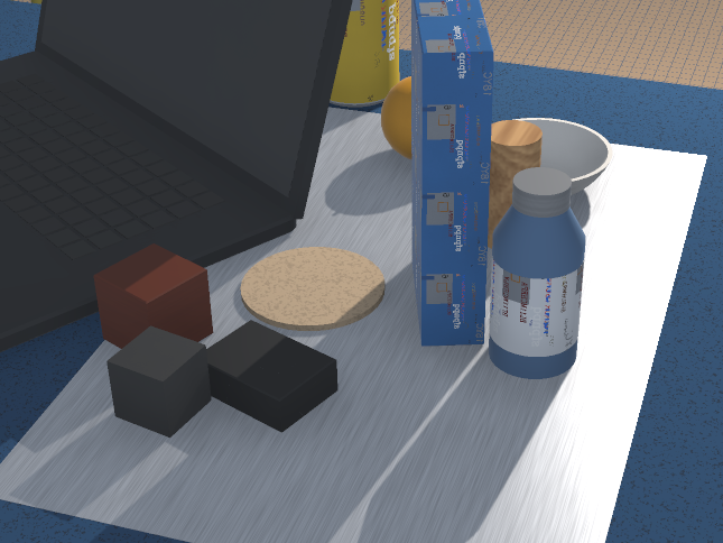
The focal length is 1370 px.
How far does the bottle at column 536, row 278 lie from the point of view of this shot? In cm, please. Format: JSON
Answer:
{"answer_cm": 70.5}
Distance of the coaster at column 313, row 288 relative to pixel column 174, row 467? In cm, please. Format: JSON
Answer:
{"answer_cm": 16.9}
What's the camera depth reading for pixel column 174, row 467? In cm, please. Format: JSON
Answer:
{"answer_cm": 68.5}
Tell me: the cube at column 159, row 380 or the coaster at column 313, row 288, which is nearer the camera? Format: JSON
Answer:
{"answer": "cube"}
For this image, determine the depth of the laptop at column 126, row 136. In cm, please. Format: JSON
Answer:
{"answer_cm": 96.8}
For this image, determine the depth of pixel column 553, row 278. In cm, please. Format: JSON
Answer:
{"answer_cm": 70.5}
